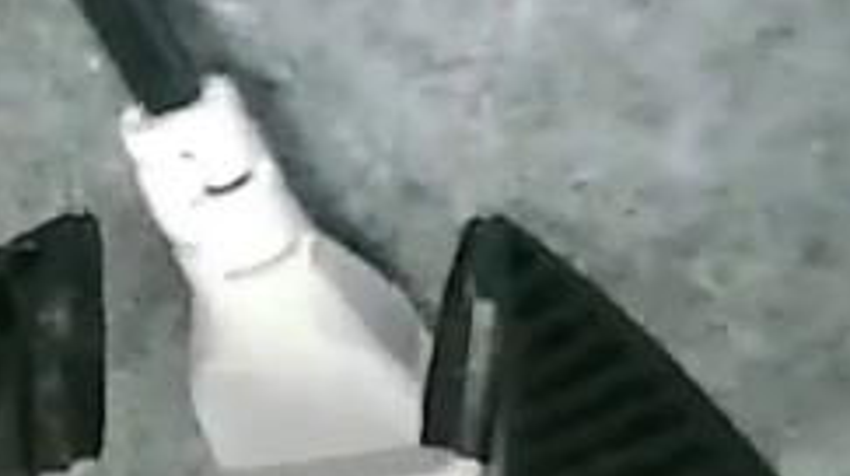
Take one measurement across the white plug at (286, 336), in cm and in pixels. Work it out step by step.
Real size ≈ 1.9 cm
Edge pixels: (195, 358), (413, 308)
Size in the image = √((413 - 195)² + (358 - 308)²) = 224 px
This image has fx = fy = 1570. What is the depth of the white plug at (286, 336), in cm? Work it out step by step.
Distance from the camera = focal length × real size / size in the image = 1570 × 1.9 / 224 = 13.3 cm
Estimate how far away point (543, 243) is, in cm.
12.4
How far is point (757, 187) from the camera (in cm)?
11.9
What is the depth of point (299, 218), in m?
0.12
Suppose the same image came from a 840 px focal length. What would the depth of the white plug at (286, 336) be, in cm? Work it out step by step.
Distance from the camera = focal length × real size / size in the image = 840 × 1.9 / 224 = 7.1 cm
